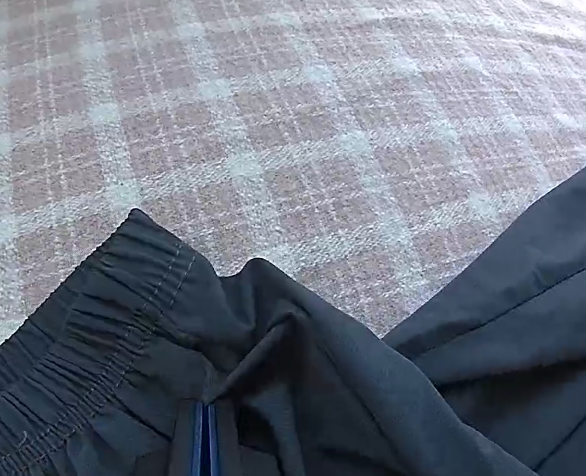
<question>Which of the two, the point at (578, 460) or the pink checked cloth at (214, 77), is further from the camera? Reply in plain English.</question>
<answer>Out of the point at (578, 460) and the pink checked cloth at (214, 77), the one further from the camera is the pink checked cloth at (214, 77).</answer>
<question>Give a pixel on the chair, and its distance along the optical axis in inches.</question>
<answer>The camera can't see the chair from here.</answer>
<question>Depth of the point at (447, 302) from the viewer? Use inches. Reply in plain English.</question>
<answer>Looking through the camera, the point at (447, 302) is about 6.2 in away.</answer>
